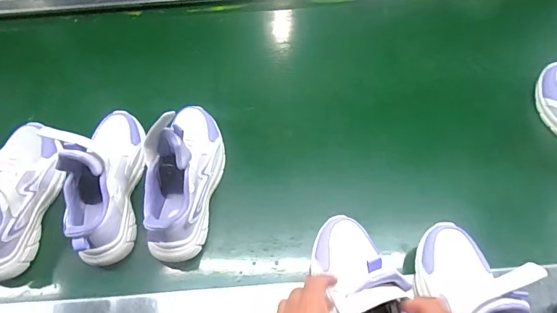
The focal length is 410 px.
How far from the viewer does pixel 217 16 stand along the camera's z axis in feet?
2.735

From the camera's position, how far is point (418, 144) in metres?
0.688

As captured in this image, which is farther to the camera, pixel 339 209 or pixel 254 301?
pixel 339 209

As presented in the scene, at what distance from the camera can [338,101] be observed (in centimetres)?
72.2

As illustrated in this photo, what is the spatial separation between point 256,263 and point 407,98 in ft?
1.256

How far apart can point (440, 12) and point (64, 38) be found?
773mm

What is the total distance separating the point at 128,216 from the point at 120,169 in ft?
0.236

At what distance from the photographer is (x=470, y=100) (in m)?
0.716

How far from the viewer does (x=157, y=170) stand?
1.912 feet

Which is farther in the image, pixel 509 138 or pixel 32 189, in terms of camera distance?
pixel 509 138

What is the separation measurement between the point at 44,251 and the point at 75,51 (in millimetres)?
400

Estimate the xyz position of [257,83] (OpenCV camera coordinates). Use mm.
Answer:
(-38, -132, 750)

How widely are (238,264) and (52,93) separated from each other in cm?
48.2

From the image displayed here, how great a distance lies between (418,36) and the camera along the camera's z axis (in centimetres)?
80.9

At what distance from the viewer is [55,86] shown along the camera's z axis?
78.0 centimetres

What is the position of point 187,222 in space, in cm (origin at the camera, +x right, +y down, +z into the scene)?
(-12.4, 8.9, 56.3)

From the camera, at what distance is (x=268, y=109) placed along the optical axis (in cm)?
72.3

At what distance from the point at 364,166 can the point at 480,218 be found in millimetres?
193

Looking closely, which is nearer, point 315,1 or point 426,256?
point 426,256

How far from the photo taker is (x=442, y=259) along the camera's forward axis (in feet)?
1.719

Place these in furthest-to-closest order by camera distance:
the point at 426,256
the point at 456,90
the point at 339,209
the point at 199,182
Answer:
1. the point at 456,90
2. the point at 339,209
3. the point at 199,182
4. the point at 426,256

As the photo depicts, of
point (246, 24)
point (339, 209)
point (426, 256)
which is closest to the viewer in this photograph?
point (426, 256)

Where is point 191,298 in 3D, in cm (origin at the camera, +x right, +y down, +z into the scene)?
(-12.1, 19.7, 57.0)
